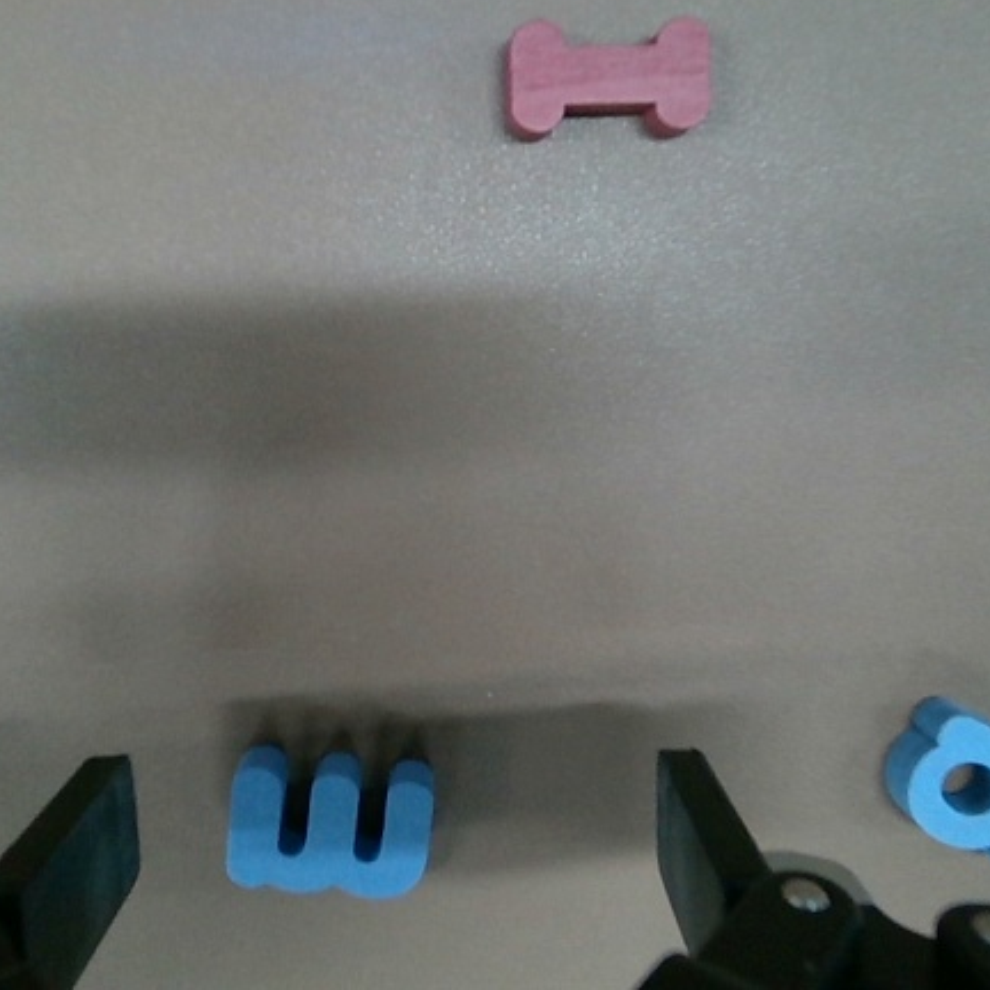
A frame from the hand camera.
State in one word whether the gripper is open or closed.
Open

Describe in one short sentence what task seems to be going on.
The gripper seems to be about to pick up a small blue piece from a flat surface.

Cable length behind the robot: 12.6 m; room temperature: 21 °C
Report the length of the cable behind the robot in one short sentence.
The cable behind the robot is 12.6 m long.

The blue letter at (331, 821) left of the gripper?
Yes

For the blue letter at (331, 821), give the up-or-down offset from the gripper's boresight in the wrist image.
Down: 6 millimeters

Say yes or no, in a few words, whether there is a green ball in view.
No, there's no green ball.

